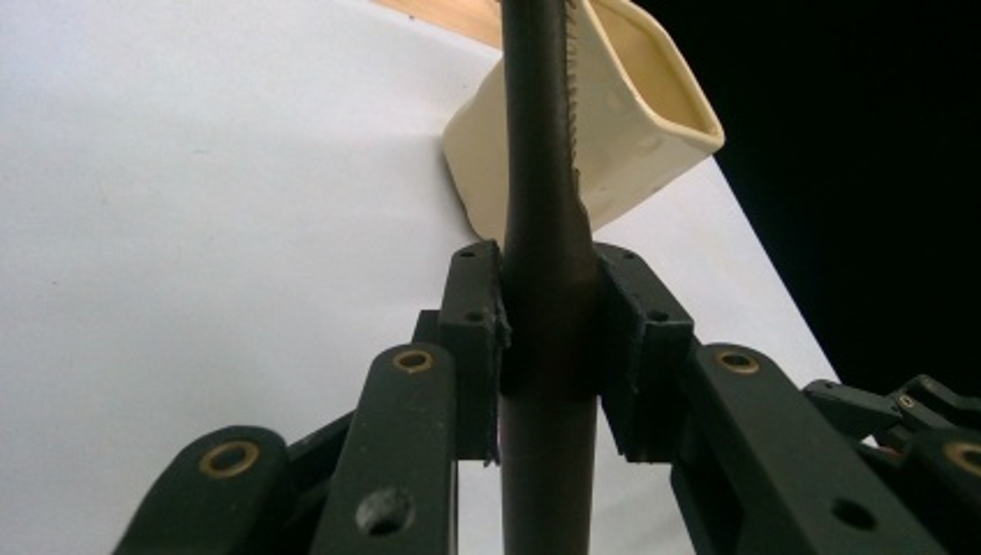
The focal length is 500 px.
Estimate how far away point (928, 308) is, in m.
0.905
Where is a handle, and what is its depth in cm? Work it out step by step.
Pixel: (551, 301)
Opposite edges: (503, 277), (598, 277)
Size in the image = 598 − 503 = 95 px
Real size ≈ 1.6 cm
Distance from the camera = focal length × real size ÷ size in the image = 500 × 1.6 ÷ 95 = 8.4 cm
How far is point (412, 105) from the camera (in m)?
0.283
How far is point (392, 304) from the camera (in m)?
0.214
